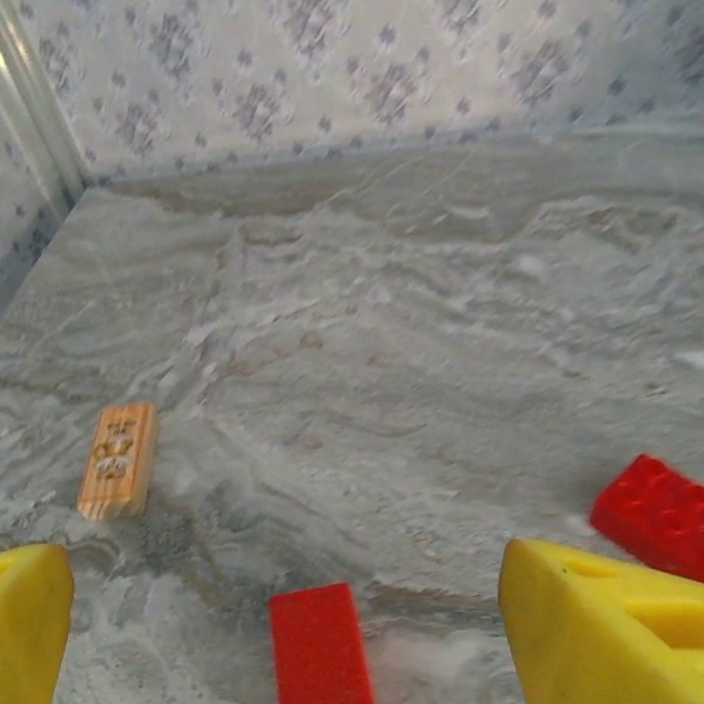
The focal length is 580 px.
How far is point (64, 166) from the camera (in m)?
0.560
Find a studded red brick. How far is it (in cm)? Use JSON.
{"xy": [670, 519], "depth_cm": 20.5}
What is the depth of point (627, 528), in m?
0.213
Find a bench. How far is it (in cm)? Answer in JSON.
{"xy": [415, 341], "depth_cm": 32.2}
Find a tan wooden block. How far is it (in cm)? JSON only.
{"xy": [119, 460], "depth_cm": 28.7}
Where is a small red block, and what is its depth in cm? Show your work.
Pixel: (319, 648)
Endpoints: (274, 656), (363, 646)
Size in pixels = √((363 - 274)² + (656 - 646)²) = 90 px
Real size ≈ 2.9 cm
Distance from the camera = focal length · real size / size in pixels = 580 · 2.9 / 90 = 18.7 cm
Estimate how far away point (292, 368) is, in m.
0.327
